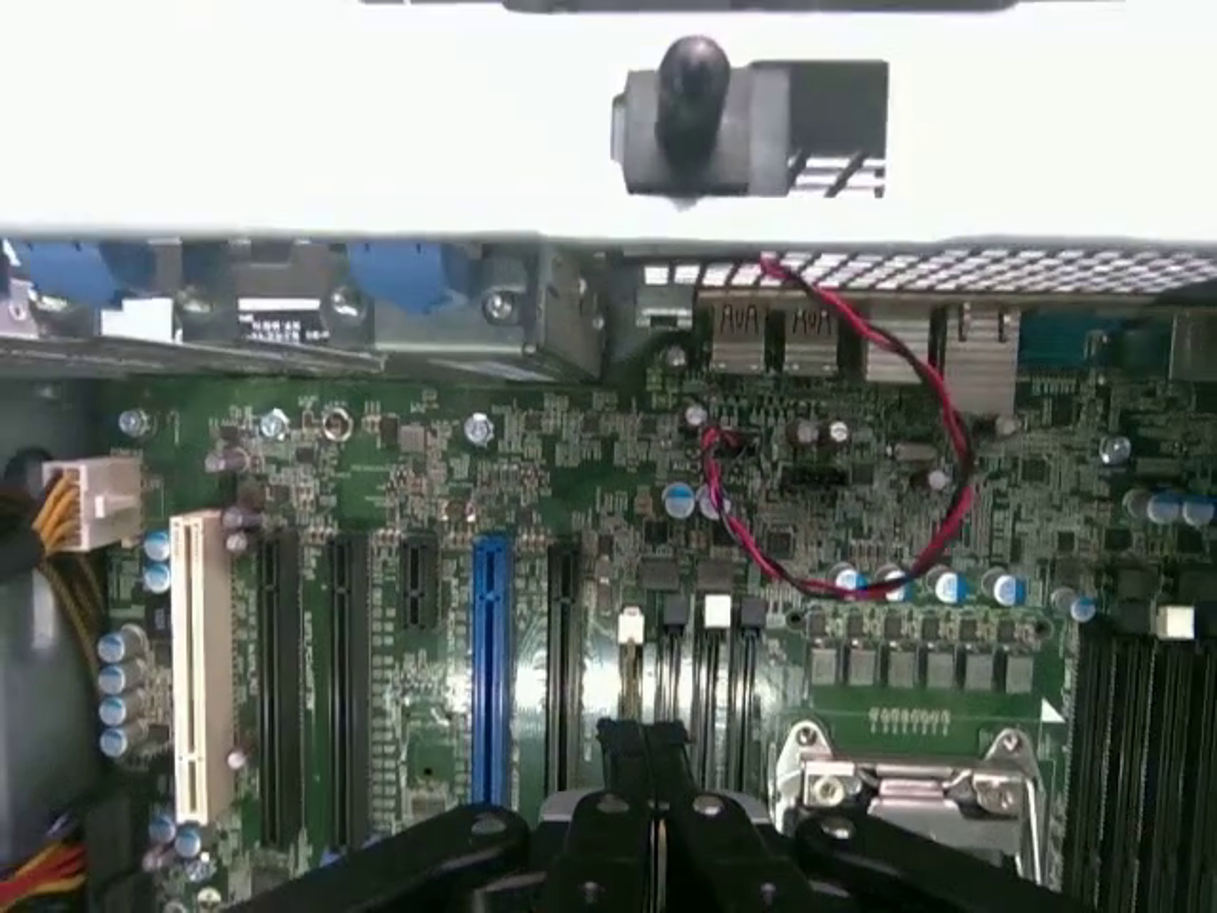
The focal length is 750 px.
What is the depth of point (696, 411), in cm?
19.2
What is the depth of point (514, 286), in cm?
9.5
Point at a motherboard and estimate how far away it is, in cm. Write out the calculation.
Position in the image: (470, 571)
Endpoints: (148, 639), (1094, 612)
Size in the image = sqrt((1094 - 148)^2 + (639 - 612)^2) = 946 px
Actual size ≈ 26.1 cm
Depth = focal length * actual size / size in the image = 750 * 26.1 / 946 = 20.7 cm
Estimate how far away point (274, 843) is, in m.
0.217
